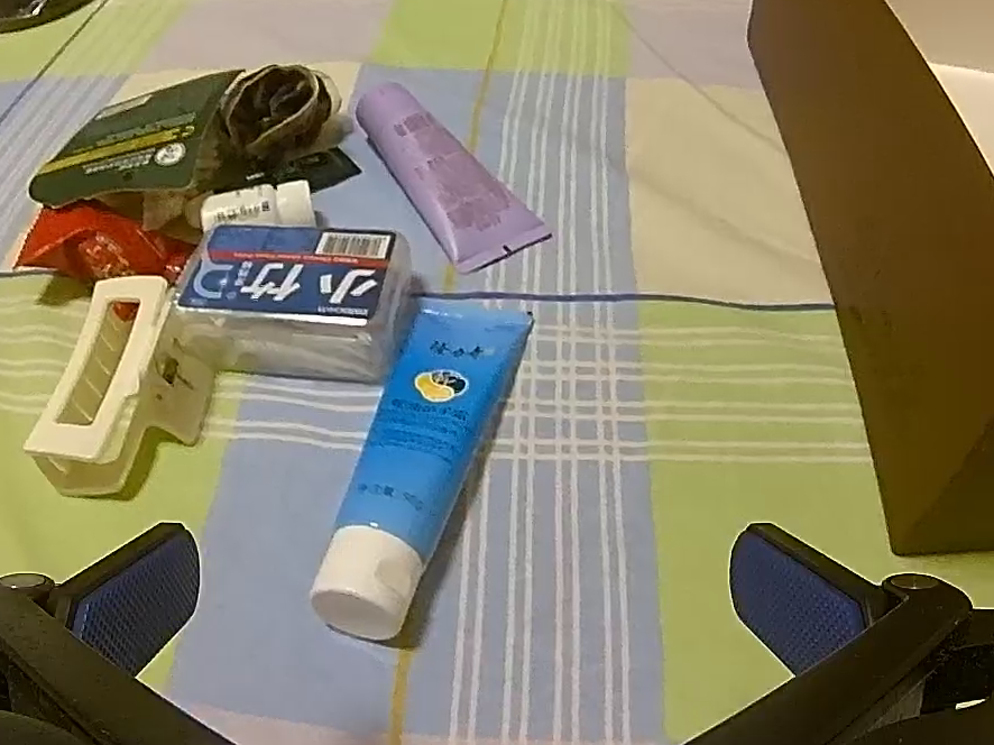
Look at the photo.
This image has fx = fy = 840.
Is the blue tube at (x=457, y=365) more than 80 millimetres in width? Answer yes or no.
no
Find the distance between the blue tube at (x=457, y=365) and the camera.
approx. 29.7 centimetres
